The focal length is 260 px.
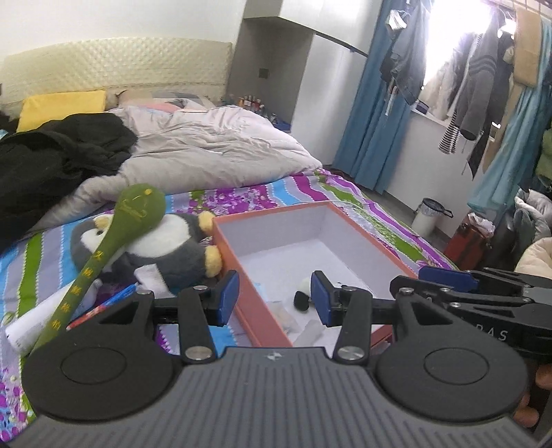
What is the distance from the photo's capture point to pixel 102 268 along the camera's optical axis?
360 millimetres

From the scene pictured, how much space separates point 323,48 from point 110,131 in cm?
168.4

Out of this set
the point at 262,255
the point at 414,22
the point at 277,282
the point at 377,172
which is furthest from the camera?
the point at 377,172

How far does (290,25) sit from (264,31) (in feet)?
1.065

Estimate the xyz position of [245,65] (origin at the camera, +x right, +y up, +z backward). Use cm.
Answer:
(-25.5, 125.4, -188.7)

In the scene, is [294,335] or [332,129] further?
[332,129]

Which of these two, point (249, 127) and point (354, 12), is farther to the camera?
point (354, 12)

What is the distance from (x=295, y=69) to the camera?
1.810 m

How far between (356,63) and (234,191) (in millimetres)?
1983

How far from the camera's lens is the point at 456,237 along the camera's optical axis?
142.8cm

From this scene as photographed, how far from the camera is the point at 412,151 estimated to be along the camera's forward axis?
6.868 feet

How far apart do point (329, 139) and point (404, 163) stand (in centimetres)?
76.0

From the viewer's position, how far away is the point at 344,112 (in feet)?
7.454

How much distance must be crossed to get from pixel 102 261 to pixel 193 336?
1.319 ft

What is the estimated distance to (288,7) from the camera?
1.307 meters

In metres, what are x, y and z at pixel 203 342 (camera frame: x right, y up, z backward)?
(-0.020, -0.035, -0.064)

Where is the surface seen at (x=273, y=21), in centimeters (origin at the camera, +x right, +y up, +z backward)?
(-1.7, 143.8, -150.9)

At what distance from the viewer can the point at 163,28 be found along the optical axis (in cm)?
135.5

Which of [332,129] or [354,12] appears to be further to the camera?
[332,129]

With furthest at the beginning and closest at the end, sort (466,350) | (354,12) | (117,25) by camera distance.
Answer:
(354,12) > (117,25) > (466,350)

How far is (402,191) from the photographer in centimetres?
227.8

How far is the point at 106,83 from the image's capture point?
130.4 centimetres

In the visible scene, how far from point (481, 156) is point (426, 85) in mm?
603
